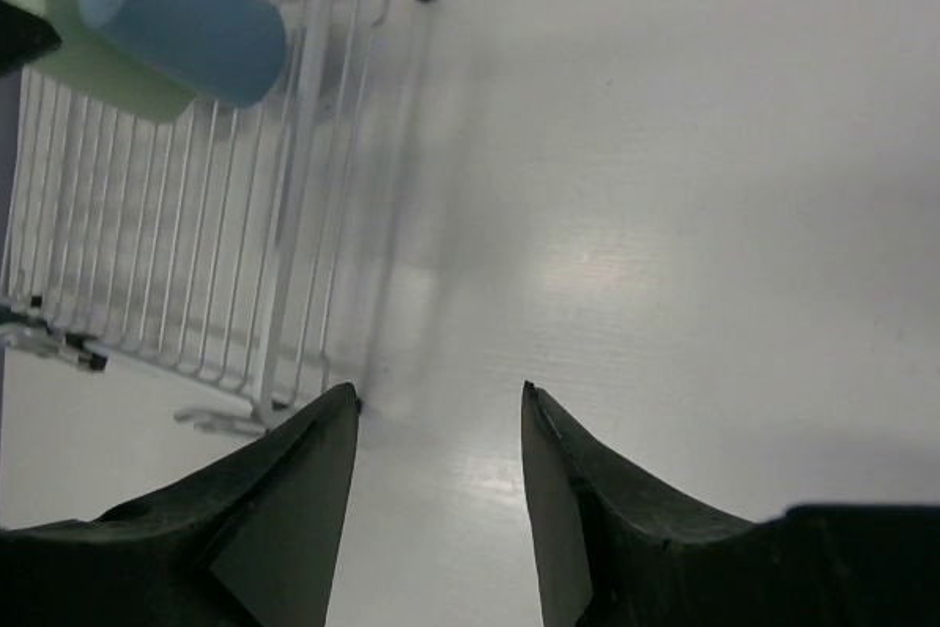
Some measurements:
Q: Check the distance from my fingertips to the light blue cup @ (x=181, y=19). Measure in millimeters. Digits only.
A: 329
